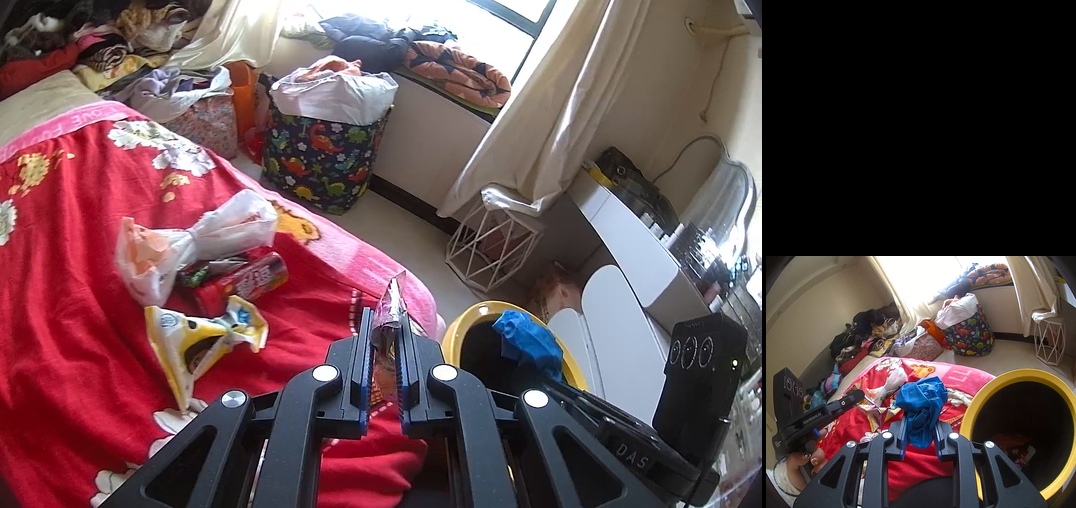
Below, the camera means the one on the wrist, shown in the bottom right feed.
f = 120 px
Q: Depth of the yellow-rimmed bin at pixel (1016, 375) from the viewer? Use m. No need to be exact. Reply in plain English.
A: I'd say 0.20 m.
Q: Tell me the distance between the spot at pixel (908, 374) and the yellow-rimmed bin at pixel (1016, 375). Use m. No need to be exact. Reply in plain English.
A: I get 0.34 m.
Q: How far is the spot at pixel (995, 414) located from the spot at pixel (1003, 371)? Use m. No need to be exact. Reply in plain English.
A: Somewhere around 0.85 m.
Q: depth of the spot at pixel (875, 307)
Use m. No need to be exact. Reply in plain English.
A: 2.03 m, roughly.
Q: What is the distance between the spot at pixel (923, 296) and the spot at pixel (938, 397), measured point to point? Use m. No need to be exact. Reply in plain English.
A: Estimated: 1.81 m.
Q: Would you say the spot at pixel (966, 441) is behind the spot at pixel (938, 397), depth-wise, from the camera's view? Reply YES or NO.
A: NO
